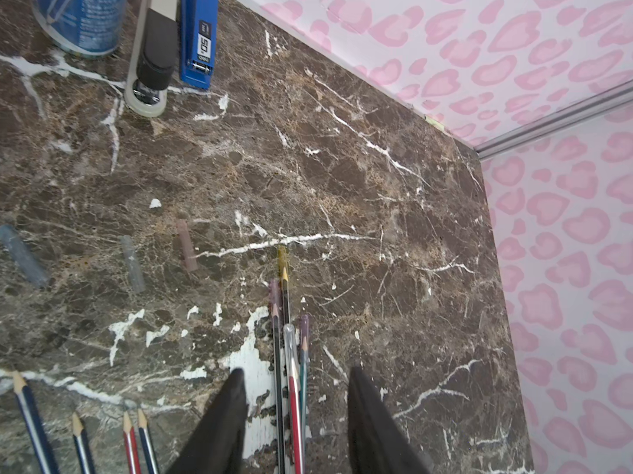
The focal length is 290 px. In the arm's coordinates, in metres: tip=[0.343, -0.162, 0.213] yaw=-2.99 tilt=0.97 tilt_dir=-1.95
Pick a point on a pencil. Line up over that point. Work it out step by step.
Pencil: at (24, 394)
Spot straight below the gripper: (157, 344)
Offset right in the picture: about -0.081 m
Offset up in the picture: about -0.025 m
Picture right, in the arm's axes = (cos(yaw), sin(yaw)) = (cos(-2.99), sin(-2.99)) = (-0.989, -0.151)
Picture up, in the arm's axes = (-sin(yaw), cos(yaw)) = (0.151, -0.989)
Move = offset right * picture right + offset up * picture up = -0.081 * (-0.989, -0.151) + (-0.025) * (0.151, -0.989) = (0.076, 0.037) m
New position = tip + move = (0.343, -0.162) + (0.076, 0.037) = (0.419, -0.125) m
Distance to move = sqrt(0.076^2 + 0.037^2) = 0.085 m
Lined up before moving (within 0.02 m)? 0.085 >= 0.02, so no
